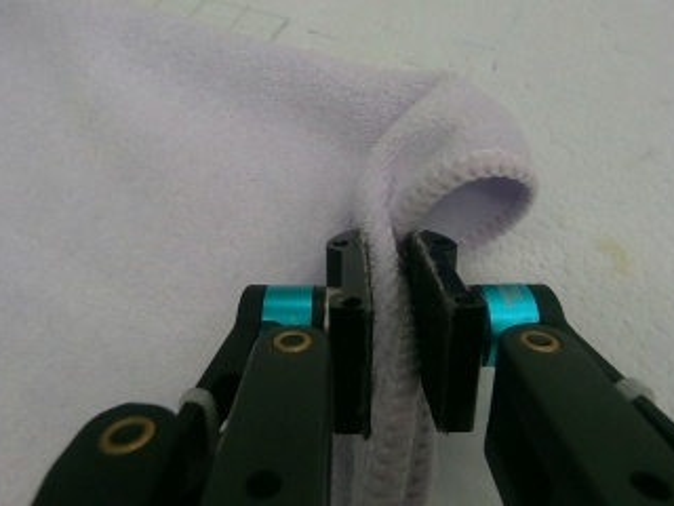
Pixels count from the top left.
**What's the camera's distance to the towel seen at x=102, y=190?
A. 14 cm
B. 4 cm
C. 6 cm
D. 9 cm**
A. 14 cm

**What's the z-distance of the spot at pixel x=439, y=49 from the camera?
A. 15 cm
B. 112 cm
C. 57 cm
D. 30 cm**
A. 15 cm

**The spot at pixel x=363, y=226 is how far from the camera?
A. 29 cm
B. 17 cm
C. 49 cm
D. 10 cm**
D. 10 cm

